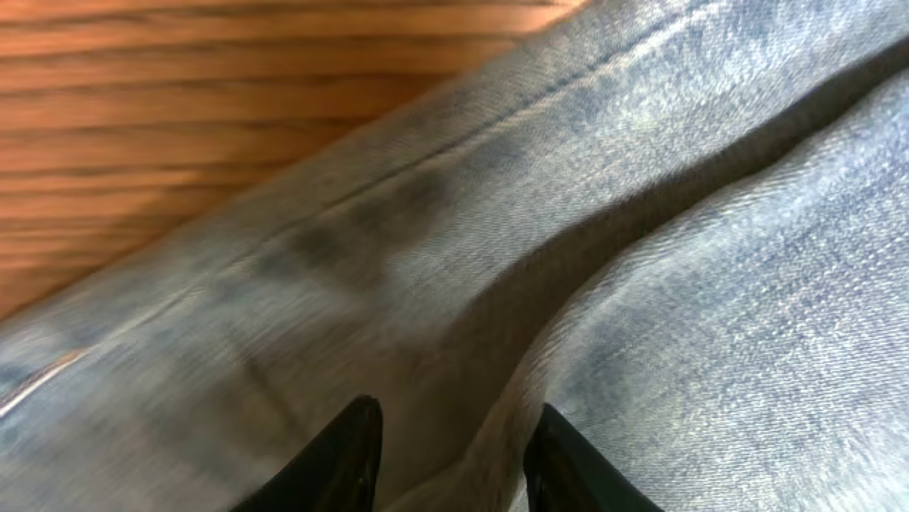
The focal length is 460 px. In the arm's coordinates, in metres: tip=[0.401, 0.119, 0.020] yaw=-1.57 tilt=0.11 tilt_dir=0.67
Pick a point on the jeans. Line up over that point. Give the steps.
Jeans: at (601, 241)
Going straight down, the gripper lands at: (459, 351)
Error right in the image ~ 0.032 m
Error up in the image ~ 0.030 m
Image right, in the arm's axes = (cos(yaw), sin(yaw)) = (cos(-1.57), sin(-1.57)) = (0.001, -1.000)
Image up, in the arm's axes = (-sin(yaw), cos(yaw)) = (1.000, 0.001)
Move = error right * image right + error up * image up = 0.032 * (0.001, -1.000) + 0.030 * (1.000, 0.001) = (0.030, -0.032) m
New position = tip + move = (0.401, 0.119) + (0.030, -0.032) = (0.431, 0.087) m
Distance to move = sqrt(0.030**2 + (-0.032)**2) = 0.044 m
Lined up to begin with (within 0.02 m)? 0.044 >= 0.02, so no
